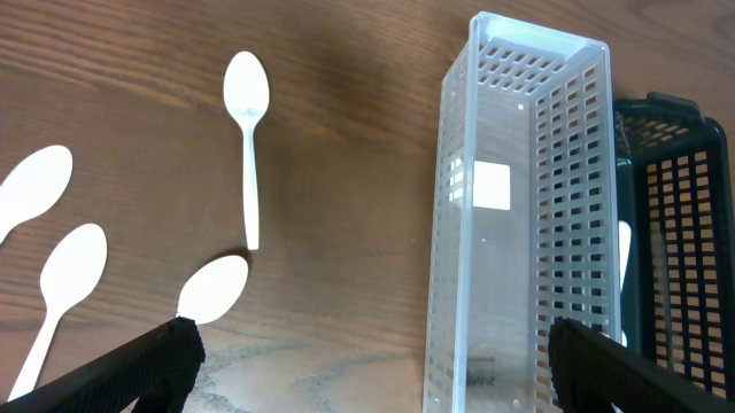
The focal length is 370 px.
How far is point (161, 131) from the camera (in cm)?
30.8
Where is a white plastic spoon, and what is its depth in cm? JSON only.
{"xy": [35, 184], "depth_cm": 28.0}
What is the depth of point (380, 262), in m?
0.33
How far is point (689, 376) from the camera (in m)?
0.33
